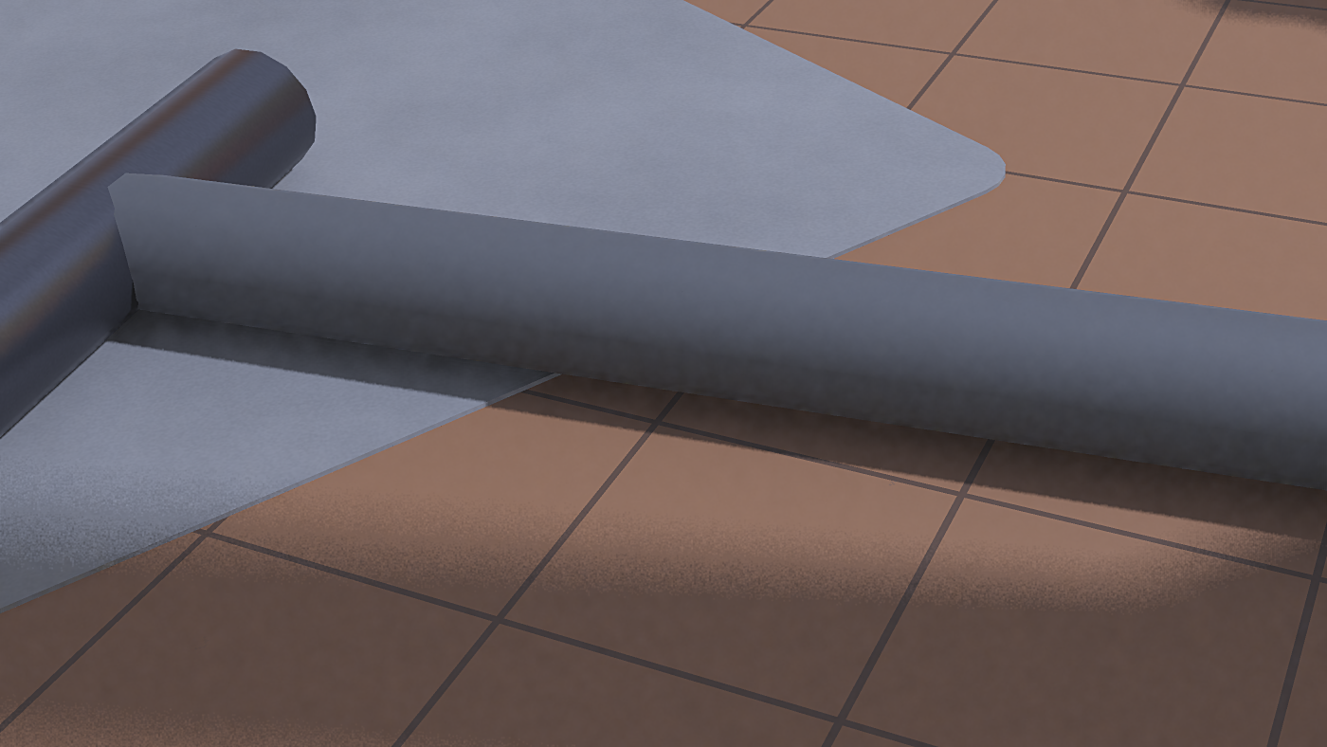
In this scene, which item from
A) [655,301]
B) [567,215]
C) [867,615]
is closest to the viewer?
[867,615]

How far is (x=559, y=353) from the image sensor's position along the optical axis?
0.288 meters

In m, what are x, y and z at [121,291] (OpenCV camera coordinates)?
(-0.095, -0.014, 0.308)

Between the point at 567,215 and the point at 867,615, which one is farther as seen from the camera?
the point at 567,215

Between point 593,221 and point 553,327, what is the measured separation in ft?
0.214

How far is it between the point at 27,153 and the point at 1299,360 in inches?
10.64

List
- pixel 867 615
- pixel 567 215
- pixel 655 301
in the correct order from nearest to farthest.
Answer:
1. pixel 867 615
2. pixel 655 301
3. pixel 567 215

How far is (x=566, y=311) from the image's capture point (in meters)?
0.284

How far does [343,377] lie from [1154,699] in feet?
0.481

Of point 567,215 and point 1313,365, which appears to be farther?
point 567,215

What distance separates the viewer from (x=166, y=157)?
1.067 feet

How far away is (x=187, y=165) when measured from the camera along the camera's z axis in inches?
12.89

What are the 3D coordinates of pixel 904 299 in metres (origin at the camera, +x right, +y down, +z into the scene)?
(0.037, -0.011, 0.270)

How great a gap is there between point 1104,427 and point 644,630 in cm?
7.5

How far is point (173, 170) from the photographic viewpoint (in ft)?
1.065

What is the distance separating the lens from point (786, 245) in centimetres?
33.4

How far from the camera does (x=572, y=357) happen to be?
28.8 cm

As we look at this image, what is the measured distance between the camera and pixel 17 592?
261mm

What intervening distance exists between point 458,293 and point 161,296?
59mm

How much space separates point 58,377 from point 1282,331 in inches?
7.76

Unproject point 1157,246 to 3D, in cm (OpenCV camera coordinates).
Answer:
(9.2, -2.4, 32.9)

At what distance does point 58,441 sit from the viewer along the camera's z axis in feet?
0.963
